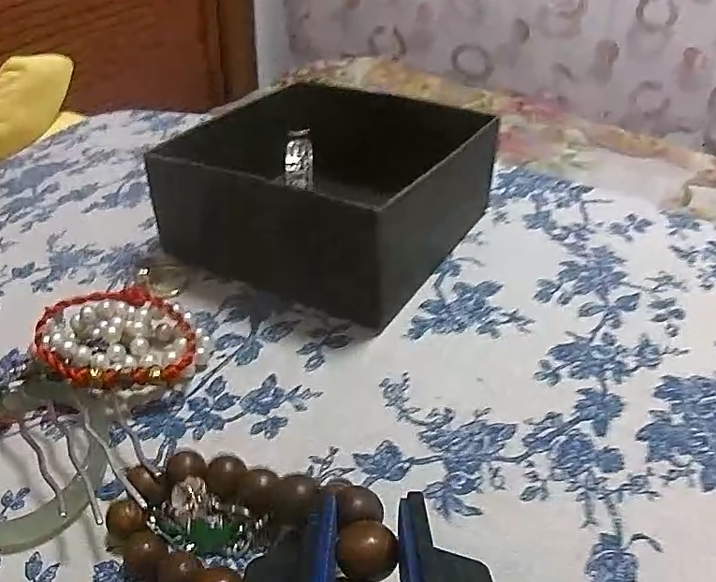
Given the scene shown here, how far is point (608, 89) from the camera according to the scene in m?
1.845

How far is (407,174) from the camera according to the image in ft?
1.069

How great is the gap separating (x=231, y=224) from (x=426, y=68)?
6.763 feet

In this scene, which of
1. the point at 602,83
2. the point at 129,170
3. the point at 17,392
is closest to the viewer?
the point at 17,392

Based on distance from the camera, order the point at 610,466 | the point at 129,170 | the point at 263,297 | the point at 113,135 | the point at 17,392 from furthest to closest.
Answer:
the point at 113,135
the point at 129,170
the point at 263,297
the point at 17,392
the point at 610,466

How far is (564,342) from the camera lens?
229 millimetres

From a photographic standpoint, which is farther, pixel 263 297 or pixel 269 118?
pixel 269 118

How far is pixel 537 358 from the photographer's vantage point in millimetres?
223

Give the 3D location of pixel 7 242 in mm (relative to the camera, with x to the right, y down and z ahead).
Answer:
(-218, -37, 313)

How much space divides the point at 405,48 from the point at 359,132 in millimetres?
1970

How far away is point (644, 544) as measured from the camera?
15.2cm

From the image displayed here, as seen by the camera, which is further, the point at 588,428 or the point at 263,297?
the point at 263,297

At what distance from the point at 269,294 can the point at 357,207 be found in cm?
7.3

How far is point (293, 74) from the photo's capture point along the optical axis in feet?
4.611

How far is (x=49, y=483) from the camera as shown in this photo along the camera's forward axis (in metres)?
0.172

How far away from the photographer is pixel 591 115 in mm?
1926

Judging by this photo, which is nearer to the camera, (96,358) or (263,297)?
(96,358)

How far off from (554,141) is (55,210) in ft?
3.546

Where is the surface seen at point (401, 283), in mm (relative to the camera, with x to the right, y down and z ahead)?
(18, -3, 239)

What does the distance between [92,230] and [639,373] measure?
29.9 centimetres

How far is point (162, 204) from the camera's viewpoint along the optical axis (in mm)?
265

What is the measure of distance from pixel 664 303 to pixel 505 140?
39.00 inches

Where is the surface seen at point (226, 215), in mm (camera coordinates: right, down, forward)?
(-57, -33, 244)
